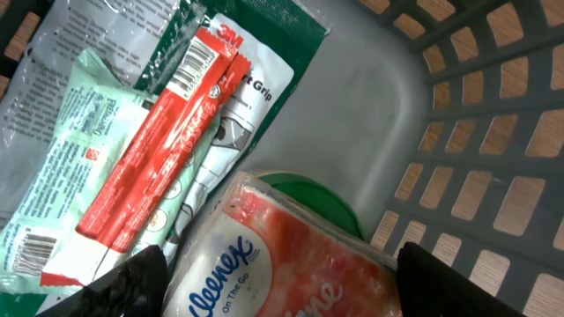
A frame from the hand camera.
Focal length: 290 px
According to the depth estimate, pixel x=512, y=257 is 11.3 cm from the camera.
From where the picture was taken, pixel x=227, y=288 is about 8.4 cm away.
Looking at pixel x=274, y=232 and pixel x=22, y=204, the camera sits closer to pixel x=274, y=232.
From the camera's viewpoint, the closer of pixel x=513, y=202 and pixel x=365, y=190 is pixel x=513, y=202.
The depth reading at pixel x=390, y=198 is 19.1 cm.
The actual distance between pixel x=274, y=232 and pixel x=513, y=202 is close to 10.8 cm.
